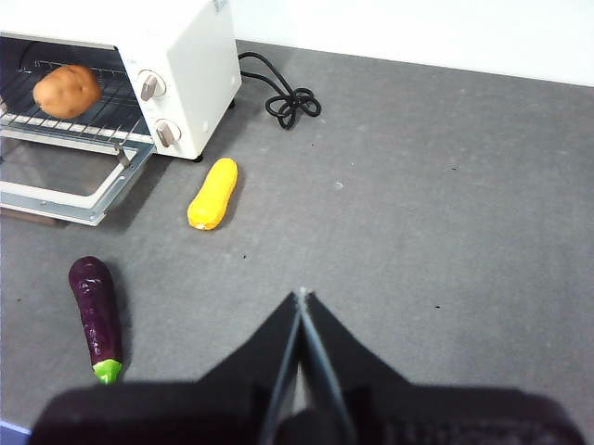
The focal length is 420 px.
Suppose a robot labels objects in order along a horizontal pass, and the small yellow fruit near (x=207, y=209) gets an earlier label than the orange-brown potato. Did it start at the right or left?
right
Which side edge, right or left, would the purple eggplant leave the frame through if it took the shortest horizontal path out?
left
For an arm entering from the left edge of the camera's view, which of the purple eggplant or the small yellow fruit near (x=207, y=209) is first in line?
the purple eggplant
